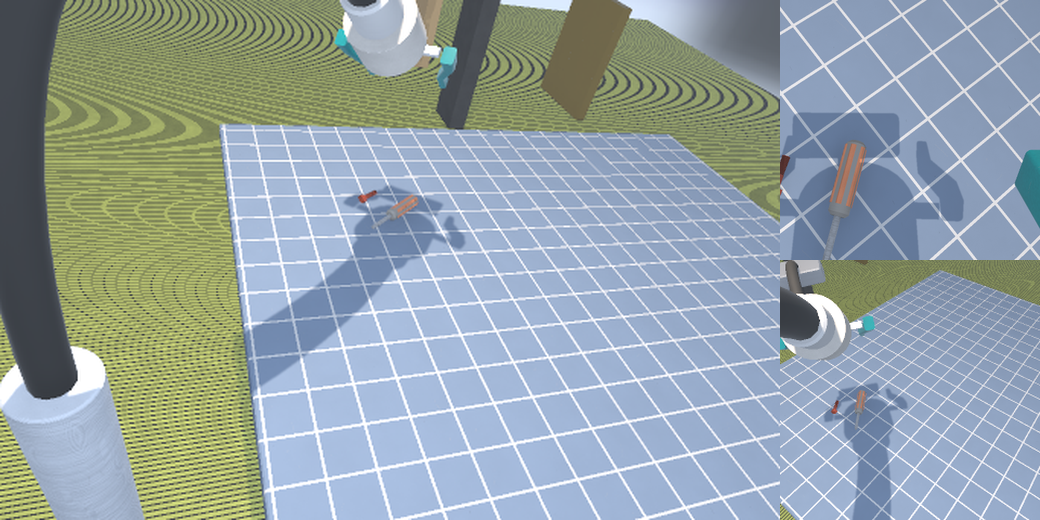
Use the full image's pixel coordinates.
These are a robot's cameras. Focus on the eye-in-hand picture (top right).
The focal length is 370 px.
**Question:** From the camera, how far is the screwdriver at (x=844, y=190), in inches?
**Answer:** 12.4 in.

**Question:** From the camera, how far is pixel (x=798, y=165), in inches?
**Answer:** 12.8 in.

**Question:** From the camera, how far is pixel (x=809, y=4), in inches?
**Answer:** 14.5 in.

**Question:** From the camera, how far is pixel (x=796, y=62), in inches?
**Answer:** 13.8 in.

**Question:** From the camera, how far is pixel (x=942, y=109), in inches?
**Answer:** 15.2 in.

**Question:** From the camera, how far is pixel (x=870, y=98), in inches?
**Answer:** 14.4 in.

